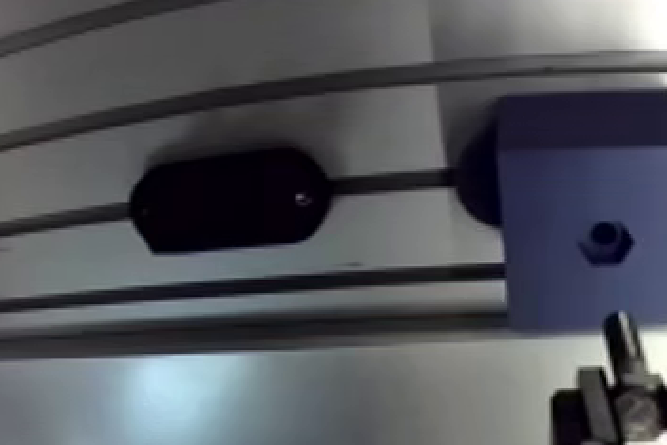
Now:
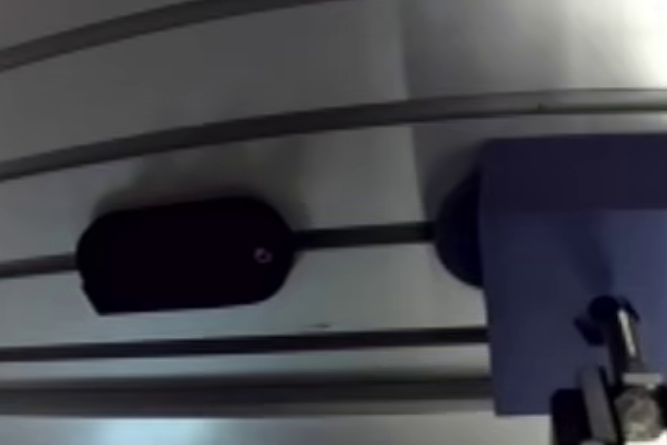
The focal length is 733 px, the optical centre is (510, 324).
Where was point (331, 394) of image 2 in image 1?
[360, 328]
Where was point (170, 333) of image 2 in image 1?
[213, 275]
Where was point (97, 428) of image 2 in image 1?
[140, 367]
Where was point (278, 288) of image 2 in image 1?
[316, 229]
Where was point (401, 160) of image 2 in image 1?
[427, 115]
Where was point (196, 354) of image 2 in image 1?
[237, 294]
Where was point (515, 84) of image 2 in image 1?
[526, 48]
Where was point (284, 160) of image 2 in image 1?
[323, 115]
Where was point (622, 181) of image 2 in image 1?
[618, 127]
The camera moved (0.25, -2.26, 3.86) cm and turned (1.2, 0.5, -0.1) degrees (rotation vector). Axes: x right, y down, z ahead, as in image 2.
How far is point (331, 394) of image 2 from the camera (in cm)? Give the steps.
Same point in image 1: (360, 328)
Lens distortion: small
With the camera's turn undone = (360, 328) rotated by (-1.2, -0.5, 0.1) degrees = (353, 343)
Parallax in y = 343 - 394 = -51 px
Pixels from centre = 343 - 324 = 19 px
Depth = (focal length · move down - pixels from centre · move ahead) / parallax = (733 · (-2.26) - 19 · 3.86) / (-51) = (-1656.58 - 73.34) / (-51) = -1729.92 / (-51) = 33.9 cm
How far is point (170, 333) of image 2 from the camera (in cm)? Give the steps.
Same point in image 1: (213, 275)
Lens distortion: too large to triangulate
Depth by eye ≈ 31.5 cm
